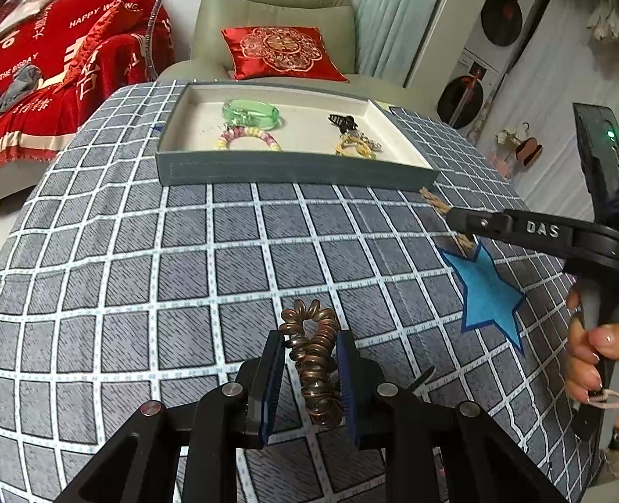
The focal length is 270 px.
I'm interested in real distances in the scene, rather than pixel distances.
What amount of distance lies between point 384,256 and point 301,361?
13.1 centimetres

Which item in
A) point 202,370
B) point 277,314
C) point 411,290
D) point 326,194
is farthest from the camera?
point 326,194

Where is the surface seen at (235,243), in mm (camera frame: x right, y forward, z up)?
(-53, 190, 6)

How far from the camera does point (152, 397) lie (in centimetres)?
11.2

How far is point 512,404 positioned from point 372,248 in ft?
0.606

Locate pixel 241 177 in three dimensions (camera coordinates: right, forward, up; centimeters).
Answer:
(-6.0, 22.9, 6.6)

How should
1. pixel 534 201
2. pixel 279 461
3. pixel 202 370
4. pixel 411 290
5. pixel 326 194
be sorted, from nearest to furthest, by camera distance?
pixel 279 461 → pixel 202 370 → pixel 411 290 → pixel 326 194 → pixel 534 201

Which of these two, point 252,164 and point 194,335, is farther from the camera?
point 252,164

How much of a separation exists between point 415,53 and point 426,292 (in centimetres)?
133.5

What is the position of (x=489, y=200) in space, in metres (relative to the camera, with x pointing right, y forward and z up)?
(0.287, 0.359, 0.086)

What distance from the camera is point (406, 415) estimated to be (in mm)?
59

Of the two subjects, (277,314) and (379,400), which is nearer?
(379,400)

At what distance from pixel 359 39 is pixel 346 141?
50.79 inches

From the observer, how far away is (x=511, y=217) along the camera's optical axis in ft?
0.413

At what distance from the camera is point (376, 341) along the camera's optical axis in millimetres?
165

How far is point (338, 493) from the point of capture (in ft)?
0.327

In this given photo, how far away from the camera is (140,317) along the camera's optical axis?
0.454 ft

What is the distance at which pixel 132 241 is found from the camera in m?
0.170

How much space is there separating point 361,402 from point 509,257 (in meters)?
0.315

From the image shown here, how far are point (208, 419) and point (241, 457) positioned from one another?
0.250 feet

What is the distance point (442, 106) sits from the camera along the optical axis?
5.209ft

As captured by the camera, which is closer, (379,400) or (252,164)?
(379,400)

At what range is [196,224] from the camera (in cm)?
19.3
